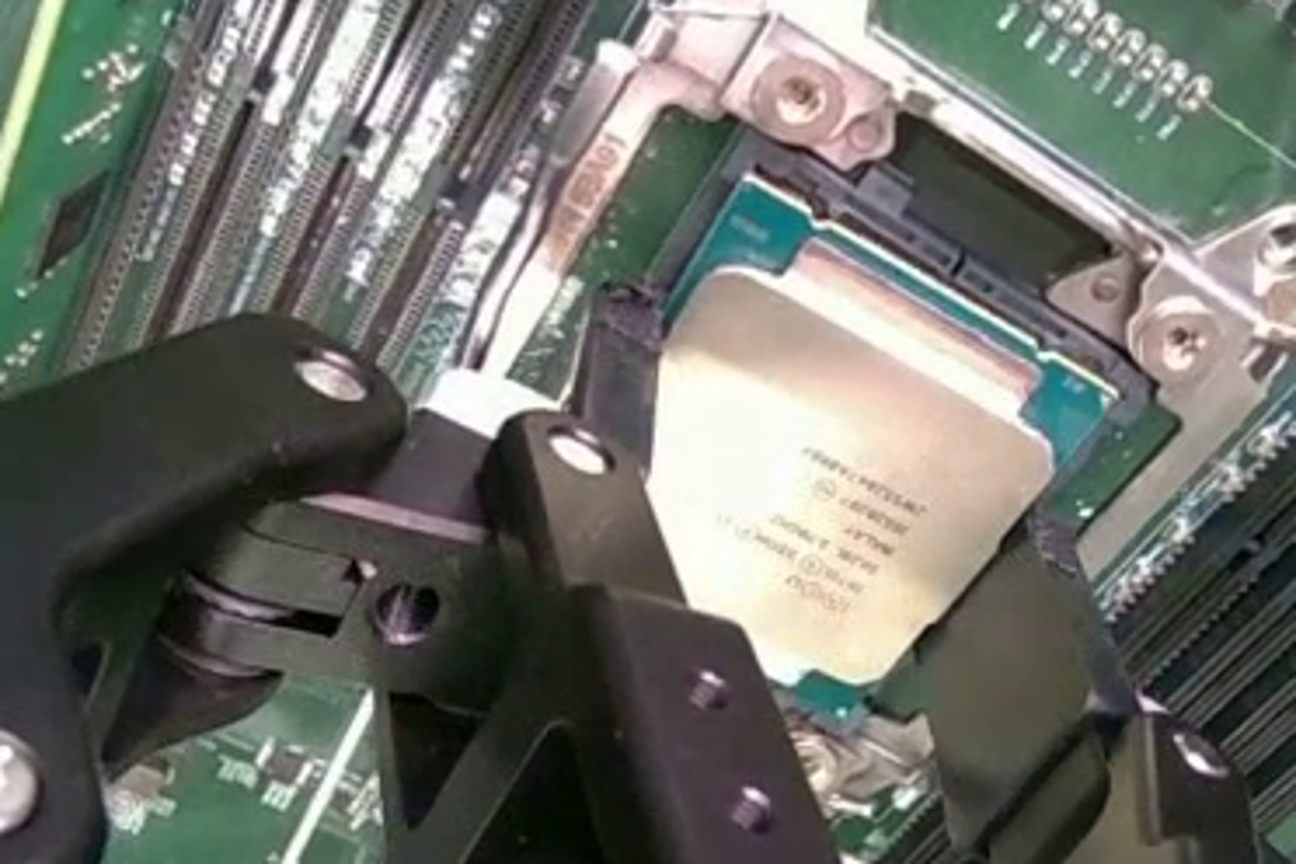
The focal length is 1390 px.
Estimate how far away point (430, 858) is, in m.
0.099
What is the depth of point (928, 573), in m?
0.155
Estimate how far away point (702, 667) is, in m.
0.088
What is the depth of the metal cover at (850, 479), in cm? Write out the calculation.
True size ≈ 4.3 cm
Opposite edges: (670, 340), (973, 574)
Apparent size = √((973 - 670)² + (574 - 340)²) = 383 px
Depth = focal length · true size / apparent size = 1390 · 4.3 / 383 = 15.6 cm
